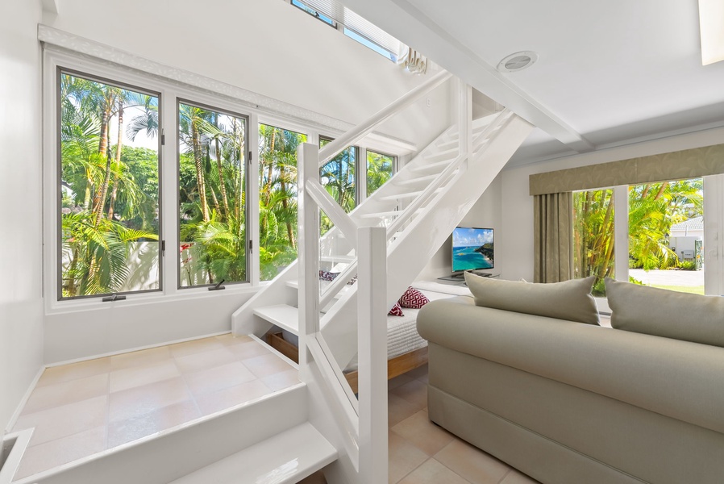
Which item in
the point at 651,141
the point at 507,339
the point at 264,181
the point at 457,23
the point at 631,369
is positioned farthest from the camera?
the point at 651,141

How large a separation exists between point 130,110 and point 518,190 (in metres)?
4.98

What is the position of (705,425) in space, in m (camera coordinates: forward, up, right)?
(1.01, -0.60, 1.11)

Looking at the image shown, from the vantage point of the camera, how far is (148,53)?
211cm

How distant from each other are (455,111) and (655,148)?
2431 millimetres

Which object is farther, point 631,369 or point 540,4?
point 540,4

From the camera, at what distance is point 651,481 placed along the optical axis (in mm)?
1137

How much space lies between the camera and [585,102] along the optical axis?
2.78 m

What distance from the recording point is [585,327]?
1.33 metres

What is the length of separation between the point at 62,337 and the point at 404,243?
82.9 inches

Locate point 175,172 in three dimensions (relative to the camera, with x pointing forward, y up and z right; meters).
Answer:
(2.27, 0.51, -1.36)

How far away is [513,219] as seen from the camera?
198 inches

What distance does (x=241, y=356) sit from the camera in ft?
6.44

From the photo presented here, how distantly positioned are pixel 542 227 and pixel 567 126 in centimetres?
169

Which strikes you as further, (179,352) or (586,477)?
(179,352)

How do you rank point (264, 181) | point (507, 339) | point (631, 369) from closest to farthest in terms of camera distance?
point (631, 369) → point (507, 339) → point (264, 181)

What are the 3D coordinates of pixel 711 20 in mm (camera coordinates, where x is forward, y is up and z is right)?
(1783, 1265, 1998)

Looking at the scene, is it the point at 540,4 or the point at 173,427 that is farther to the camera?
the point at 540,4

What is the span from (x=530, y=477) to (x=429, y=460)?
47cm

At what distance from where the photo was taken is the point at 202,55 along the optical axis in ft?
7.63

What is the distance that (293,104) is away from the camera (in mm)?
2773

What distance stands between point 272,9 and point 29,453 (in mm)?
3205

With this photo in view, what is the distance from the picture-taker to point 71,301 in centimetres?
191
